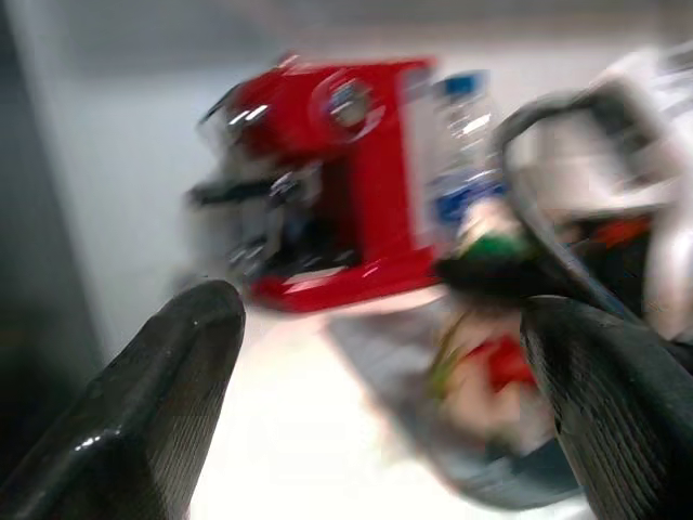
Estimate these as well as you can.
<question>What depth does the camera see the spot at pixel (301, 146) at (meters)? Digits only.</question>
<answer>0.475</answer>
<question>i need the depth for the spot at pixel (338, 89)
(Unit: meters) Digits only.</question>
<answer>0.470</answer>
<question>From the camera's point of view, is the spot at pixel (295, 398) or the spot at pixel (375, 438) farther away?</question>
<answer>spot at pixel (295, 398)</answer>
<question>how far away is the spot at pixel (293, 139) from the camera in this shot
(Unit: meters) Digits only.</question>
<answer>0.470</answer>
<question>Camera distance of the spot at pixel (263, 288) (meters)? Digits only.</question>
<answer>0.526</answer>
